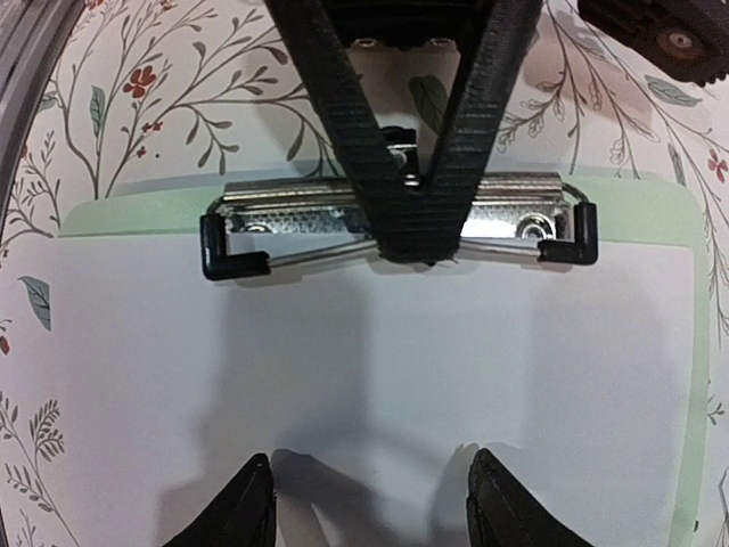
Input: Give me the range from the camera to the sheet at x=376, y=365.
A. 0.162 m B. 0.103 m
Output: B
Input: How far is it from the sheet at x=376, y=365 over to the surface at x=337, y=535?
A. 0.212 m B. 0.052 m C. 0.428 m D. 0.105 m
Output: B
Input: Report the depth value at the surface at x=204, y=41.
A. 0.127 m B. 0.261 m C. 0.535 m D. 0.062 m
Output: A
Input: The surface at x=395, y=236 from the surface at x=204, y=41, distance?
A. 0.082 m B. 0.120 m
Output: B
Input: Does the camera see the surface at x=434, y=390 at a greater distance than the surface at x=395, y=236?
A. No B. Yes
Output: B
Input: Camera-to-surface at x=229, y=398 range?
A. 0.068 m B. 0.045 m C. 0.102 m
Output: C
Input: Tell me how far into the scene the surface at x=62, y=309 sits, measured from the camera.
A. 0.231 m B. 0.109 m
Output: B
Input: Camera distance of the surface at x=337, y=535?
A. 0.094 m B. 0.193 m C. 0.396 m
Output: A
